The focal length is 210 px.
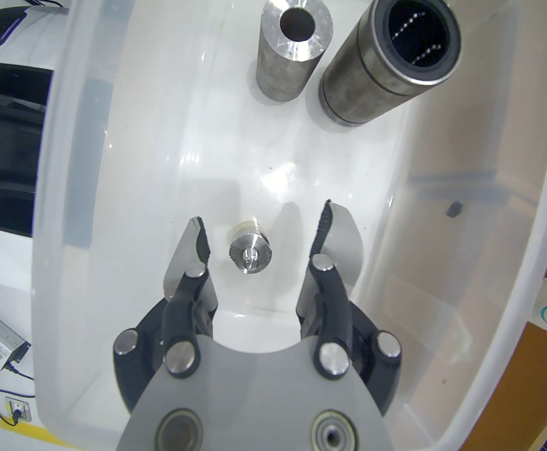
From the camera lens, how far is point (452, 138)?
12.5 cm

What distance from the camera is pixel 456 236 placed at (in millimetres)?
113

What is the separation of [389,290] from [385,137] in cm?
12.2

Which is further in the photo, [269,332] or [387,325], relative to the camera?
[269,332]

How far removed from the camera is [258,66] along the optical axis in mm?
130

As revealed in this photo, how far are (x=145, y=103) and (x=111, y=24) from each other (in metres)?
0.063

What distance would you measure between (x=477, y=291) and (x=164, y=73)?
0.762 ft

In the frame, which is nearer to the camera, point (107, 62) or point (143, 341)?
point (143, 341)

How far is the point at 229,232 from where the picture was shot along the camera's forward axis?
0.163 meters

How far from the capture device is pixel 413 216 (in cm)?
14.7

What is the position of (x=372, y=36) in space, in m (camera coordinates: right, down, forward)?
(0.046, -0.079, 0.083)

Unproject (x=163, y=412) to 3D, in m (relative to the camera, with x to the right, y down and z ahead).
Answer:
(-0.025, 0.047, 0.046)

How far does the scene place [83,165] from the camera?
14.6cm

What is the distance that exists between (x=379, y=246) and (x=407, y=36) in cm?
14.3

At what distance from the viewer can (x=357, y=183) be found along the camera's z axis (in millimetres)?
164

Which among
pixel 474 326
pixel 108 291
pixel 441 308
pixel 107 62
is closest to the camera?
pixel 474 326

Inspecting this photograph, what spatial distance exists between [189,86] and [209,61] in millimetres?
23

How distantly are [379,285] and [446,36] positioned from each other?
0.167 meters

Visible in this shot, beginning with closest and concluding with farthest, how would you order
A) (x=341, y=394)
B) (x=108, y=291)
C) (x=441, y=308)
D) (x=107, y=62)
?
(x=341, y=394), (x=441, y=308), (x=107, y=62), (x=108, y=291)

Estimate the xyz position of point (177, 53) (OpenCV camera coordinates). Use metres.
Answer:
(-0.063, -0.116, 0.138)

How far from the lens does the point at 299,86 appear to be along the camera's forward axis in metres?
0.133

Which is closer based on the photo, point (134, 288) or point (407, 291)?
point (407, 291)

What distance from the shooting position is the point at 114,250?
0.518ft
